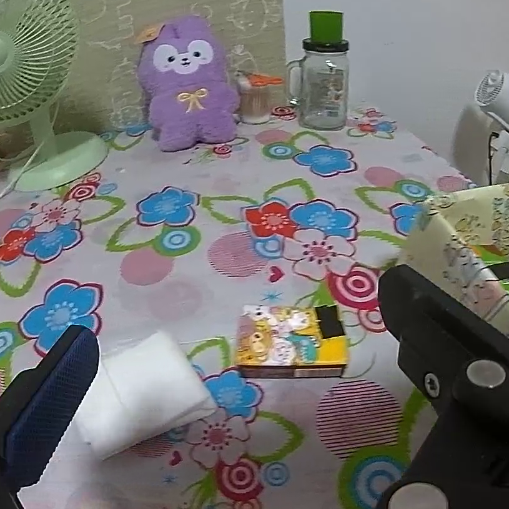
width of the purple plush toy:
4.8 in
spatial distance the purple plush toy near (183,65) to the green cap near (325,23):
8.7 in
